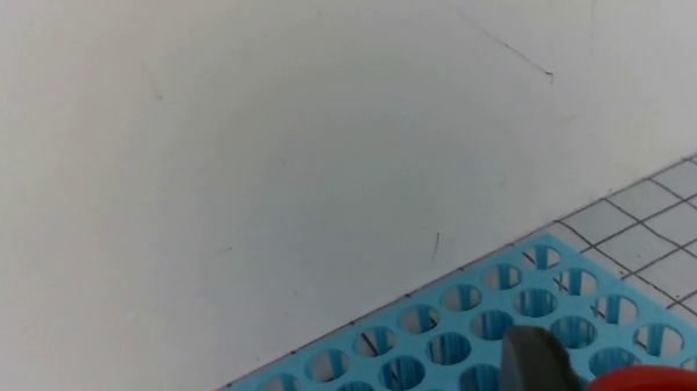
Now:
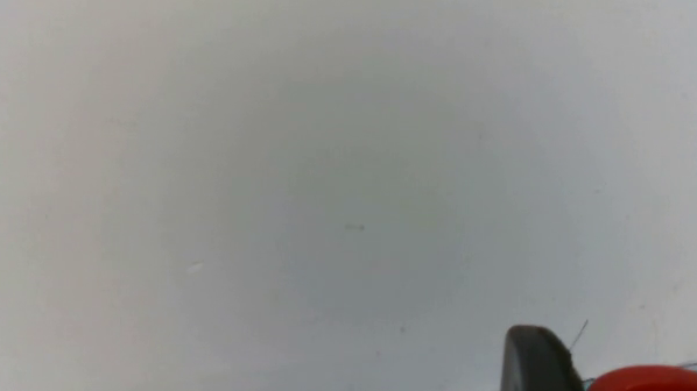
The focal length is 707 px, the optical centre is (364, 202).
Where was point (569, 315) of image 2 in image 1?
[420, 237]
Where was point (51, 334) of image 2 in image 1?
[61, 380]
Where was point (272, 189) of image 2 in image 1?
[155, 251]
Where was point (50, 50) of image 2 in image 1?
out of view
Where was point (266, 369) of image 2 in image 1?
[211, 350]
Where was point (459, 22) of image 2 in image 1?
[229, 106]
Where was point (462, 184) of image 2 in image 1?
[288, 194]
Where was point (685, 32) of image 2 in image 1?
[405, 34]
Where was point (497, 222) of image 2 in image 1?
[328, 205]
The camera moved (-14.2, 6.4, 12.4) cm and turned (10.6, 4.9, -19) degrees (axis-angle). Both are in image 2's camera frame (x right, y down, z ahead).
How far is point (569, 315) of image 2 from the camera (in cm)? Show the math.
Same point in image 1: (420, 237)
Lens distortion: small
Corrected for the turn = (420, 237) rotated by (-10.6, -4.9, 19) degrees = (324, 375)
Shift in x = 324 - 569 = -245 px
Pixels from centre = 324 - 364 = -40 px
Depth = (focal length * move right - pixels from centre * move ahead) / shift = (707 * (-14.2) - (-40) * 12.4) / (-245) = (-10039.4 - (-496)) / (-245) = -9543.4 / (-245) = 39.0 cm
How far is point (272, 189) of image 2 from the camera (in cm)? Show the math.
Same point in image 1: (155, 251)
Lens distortion: small
Corrected for the turn = (155, 251) rotated by (-10.6, -4.9, 19) degrees = (56, 301)
Shift in x = 56 - 272 = -216 px
Pixels from centre = 56 - 364 = -308 px
Depth = (focal length * move right - pixels from centre * move ahead) / shift = (707 * (-14.2) - (-308) * 12.4) / (-216) = (-10039.4 - (-3819.2)) / (-216) = -6220.2 / (-216) = 28.8 cm
